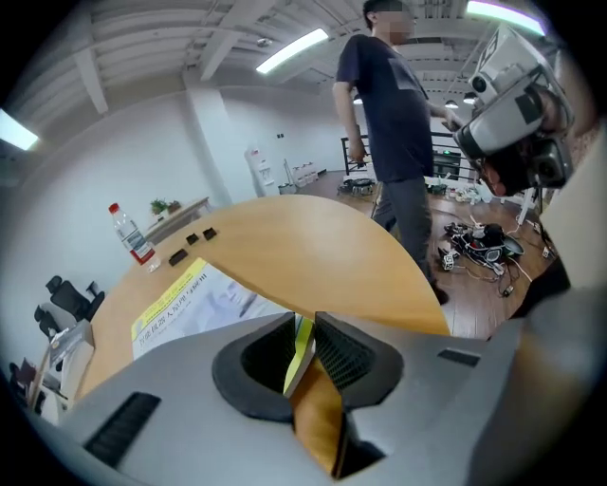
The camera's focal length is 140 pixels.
What distance separates point x=274, y=233 from the camera? (Unit: m)
=> It's roughly 0.29 m from the lens.
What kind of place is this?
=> It looks like an indoor office or workshop space.
Who is nearer to the camera, the spot at pixel x=189, y=305 or point x=210, y=200?
=> The spot at pixel x=189, y=305 is closer to the camera.
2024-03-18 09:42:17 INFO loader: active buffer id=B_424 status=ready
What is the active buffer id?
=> The active buffer id is B_424.
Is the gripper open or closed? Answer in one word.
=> Closed
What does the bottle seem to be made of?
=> The bottle seems to be made of clear plastic.
